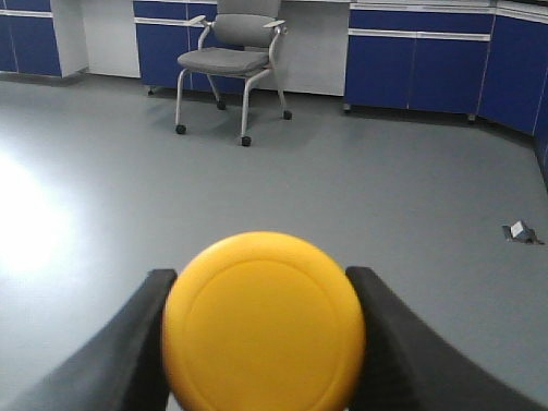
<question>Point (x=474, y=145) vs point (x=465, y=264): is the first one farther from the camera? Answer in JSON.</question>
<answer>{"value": true}</answer>
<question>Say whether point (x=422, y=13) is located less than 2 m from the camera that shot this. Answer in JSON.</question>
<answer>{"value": false}</answer>
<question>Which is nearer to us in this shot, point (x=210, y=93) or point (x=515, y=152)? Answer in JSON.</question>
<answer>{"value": "point (x=515, y=152)"}</answer>
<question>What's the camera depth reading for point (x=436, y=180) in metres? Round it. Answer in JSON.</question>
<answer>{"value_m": 2.6}</answer>
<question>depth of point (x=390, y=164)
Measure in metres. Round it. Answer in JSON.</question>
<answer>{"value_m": 2.8}</answer>
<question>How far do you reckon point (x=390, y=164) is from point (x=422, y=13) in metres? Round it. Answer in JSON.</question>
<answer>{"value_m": 1.0}</answer>
